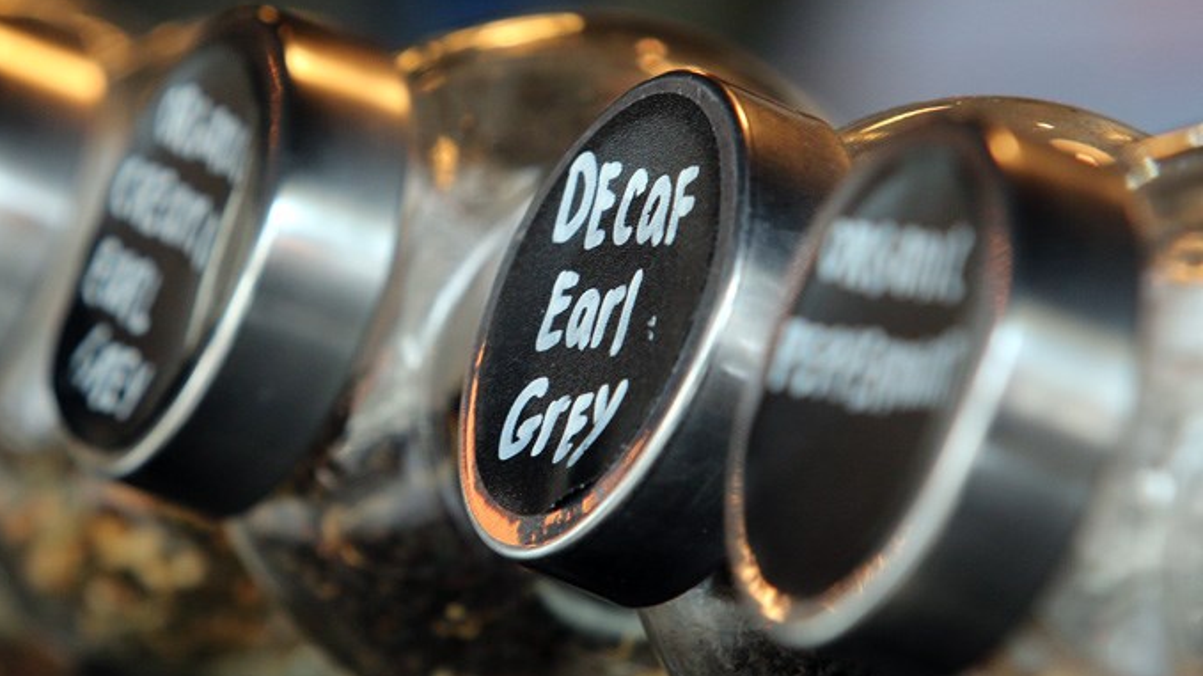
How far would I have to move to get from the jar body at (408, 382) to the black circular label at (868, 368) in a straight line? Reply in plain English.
Roughly 12.2 cm.
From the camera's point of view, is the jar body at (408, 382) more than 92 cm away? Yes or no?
No.
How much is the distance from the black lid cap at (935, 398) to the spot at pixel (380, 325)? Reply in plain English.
About 14.1 cm apart.
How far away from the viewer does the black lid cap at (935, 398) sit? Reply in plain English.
Around 31.4 cm.
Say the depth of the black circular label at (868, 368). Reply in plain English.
I'd estimate 32.6 cm.
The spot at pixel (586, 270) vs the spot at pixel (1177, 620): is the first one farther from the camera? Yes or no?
Yes.
